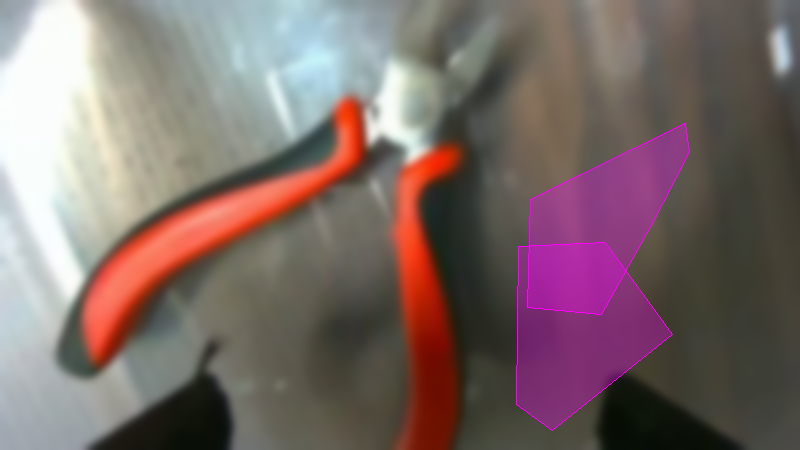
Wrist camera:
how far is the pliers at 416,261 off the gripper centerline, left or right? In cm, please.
0.1cm right
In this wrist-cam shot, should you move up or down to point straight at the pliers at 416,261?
up
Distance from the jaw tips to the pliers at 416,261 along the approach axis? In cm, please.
2.3cm
